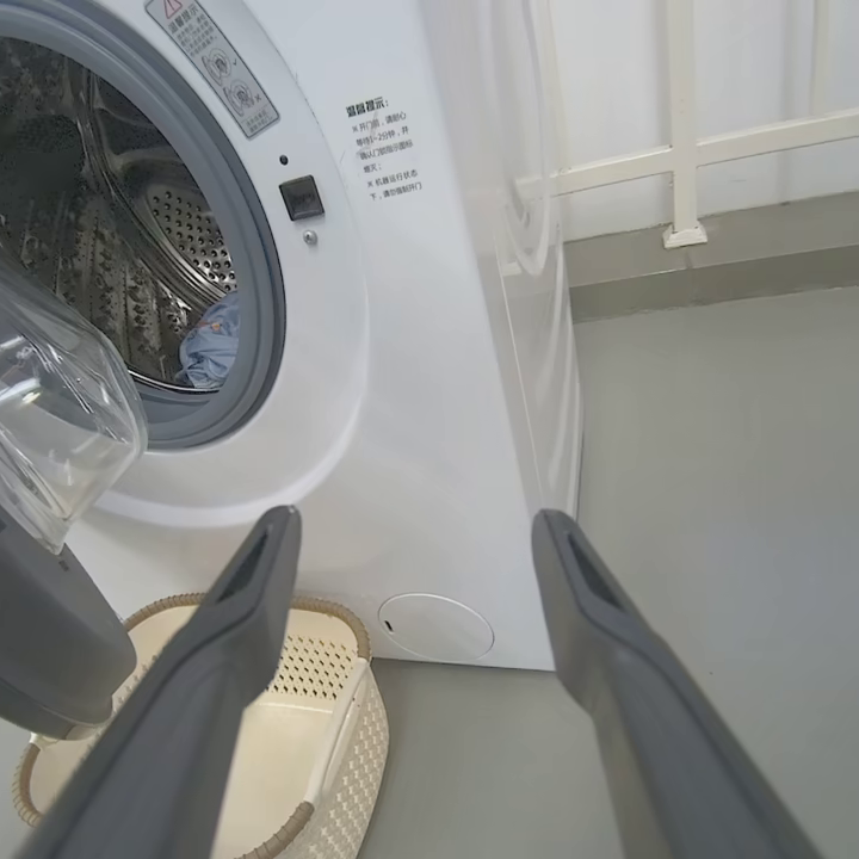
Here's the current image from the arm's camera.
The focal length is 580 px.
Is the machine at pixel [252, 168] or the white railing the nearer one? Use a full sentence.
Between the machine at pixel [252, 168] and the white railing, the one more in the foreground is the machine.
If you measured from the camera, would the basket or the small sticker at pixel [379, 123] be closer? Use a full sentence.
Of the two, the basket and the small sticker at pixel [379, 123], the one nearest the camera is the small sticker.
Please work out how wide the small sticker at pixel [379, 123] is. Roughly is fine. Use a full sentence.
The width of the small sticker at pixel [379, 123] is 3cm.
